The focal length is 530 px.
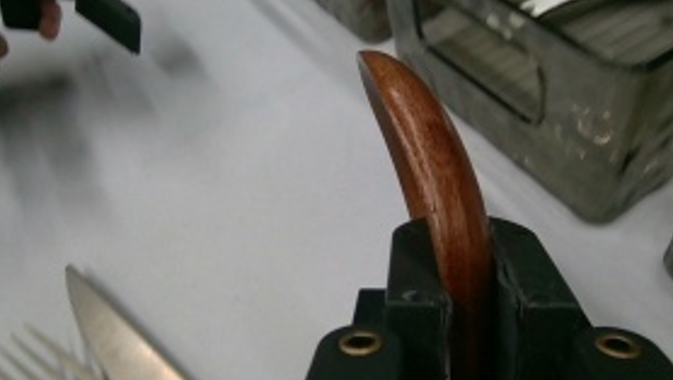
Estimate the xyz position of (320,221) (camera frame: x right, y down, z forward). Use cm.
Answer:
(-0.6, 1.4, 23.6)

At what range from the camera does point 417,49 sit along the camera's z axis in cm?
25.7

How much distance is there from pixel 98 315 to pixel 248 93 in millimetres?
146

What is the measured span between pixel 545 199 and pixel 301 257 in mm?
106

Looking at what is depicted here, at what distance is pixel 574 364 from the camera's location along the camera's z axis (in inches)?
2.42

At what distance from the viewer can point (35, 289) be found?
255 millimetres

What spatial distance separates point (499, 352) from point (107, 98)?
326 mm

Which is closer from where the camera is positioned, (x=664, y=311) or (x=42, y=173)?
(x=664, y=311)

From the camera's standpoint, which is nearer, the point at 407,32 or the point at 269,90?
the point at 407,32

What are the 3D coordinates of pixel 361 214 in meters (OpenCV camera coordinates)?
(0.012, 0.011, 0.233)

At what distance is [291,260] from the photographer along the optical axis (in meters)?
0.226

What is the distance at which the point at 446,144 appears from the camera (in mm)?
87

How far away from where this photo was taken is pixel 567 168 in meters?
0.192

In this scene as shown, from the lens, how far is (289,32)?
34.8 cm

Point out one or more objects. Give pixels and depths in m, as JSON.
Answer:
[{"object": "wooden spoon", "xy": [434, 180], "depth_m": 0.085}]

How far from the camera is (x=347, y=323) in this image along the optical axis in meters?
0.199

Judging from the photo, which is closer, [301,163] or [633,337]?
[633,337]

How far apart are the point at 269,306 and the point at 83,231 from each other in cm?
11.4
